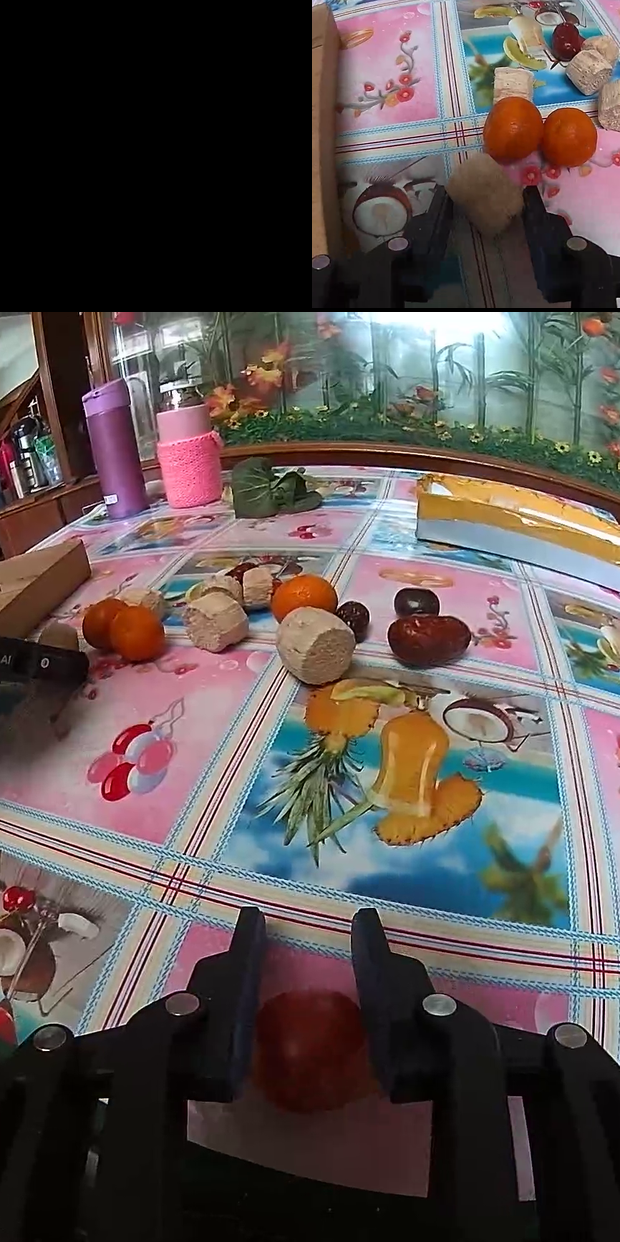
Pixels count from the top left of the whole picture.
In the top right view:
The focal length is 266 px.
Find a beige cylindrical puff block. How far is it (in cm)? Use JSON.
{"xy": [485, 200], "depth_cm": 10.4}
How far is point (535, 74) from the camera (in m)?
0.182
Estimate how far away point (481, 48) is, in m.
0.193
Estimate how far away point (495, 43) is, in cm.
19.7
